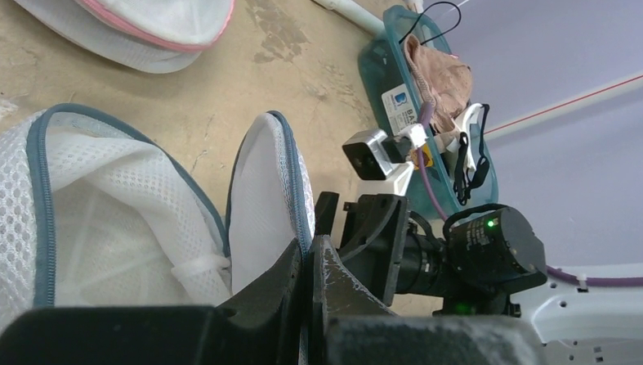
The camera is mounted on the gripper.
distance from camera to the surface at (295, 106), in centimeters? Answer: 42.4 cm
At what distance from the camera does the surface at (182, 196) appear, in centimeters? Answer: 22.8 cm
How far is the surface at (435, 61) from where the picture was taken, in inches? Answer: 23.8 in
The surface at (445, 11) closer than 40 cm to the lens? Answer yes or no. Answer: No
